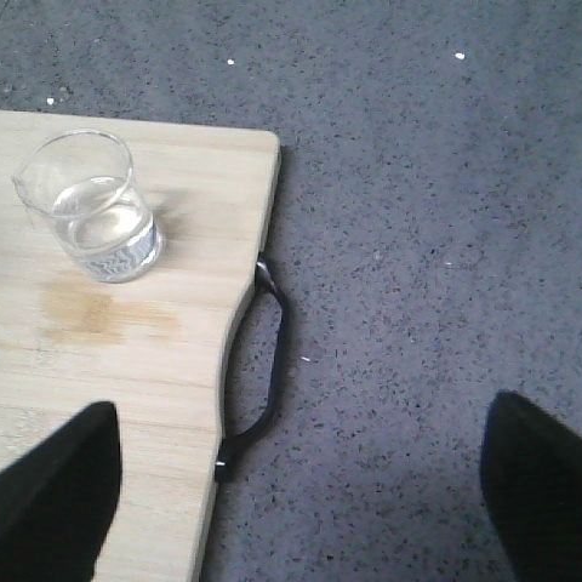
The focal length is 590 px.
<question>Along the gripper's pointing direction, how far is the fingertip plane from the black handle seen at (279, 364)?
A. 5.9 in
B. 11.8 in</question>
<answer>A</answer>
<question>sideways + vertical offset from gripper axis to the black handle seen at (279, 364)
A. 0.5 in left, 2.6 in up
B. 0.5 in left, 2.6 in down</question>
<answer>B</answer>
